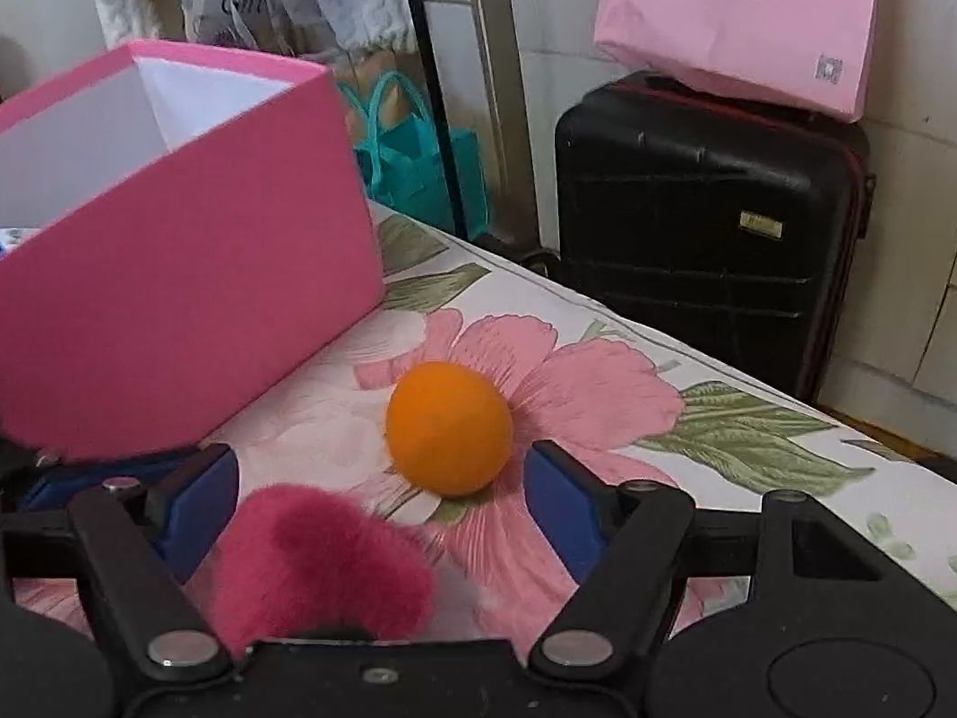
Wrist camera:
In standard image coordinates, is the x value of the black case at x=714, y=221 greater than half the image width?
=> yes
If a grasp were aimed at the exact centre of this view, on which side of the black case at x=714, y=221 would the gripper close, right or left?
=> left
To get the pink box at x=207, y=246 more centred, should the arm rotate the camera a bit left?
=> yes
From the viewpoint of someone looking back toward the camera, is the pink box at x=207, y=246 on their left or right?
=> right
